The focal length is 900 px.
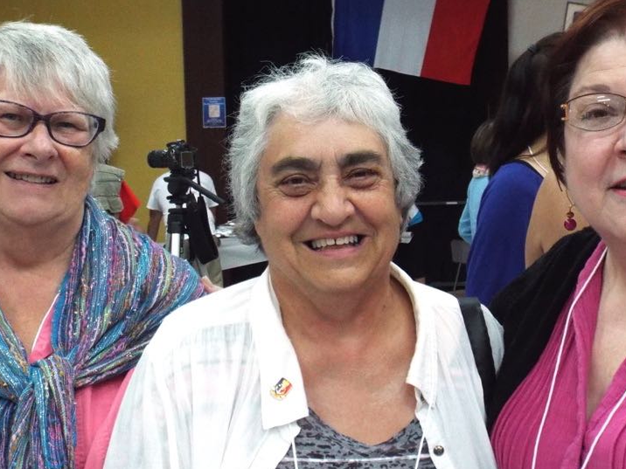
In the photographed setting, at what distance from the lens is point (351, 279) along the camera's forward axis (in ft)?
5.01

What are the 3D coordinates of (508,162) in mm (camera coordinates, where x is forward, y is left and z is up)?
(2693, -582, 213)

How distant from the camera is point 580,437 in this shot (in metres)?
1.40

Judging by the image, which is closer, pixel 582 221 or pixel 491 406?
pixel 491 406

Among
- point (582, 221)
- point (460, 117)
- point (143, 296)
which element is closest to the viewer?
point (143, 296)

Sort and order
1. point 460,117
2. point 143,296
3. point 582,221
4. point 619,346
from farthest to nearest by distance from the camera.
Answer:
1. point 460,117
2. point 582,221
3. point 143,296
4. point 619,346

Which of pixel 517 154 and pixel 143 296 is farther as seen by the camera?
pixel 517 154

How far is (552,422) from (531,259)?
1140mm

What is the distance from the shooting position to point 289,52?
7.81 metres

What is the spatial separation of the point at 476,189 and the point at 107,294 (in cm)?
257

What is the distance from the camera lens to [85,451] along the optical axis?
1.64 meters

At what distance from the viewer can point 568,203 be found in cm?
239

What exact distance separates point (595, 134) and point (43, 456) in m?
1.09

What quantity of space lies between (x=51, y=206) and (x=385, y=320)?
0.66 meters

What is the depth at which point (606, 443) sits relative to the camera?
4.39 ft

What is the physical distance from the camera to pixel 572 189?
4.95 feet

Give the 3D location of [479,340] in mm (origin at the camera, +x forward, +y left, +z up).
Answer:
(1685, -312, -198)

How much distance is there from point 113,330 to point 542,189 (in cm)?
130

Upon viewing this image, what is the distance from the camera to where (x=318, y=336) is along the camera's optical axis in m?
1.62

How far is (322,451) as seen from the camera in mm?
1481

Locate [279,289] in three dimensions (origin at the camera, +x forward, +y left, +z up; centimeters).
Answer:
(163, 6, -10)

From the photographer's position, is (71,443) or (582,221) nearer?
(71,443)

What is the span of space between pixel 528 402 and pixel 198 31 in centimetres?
601
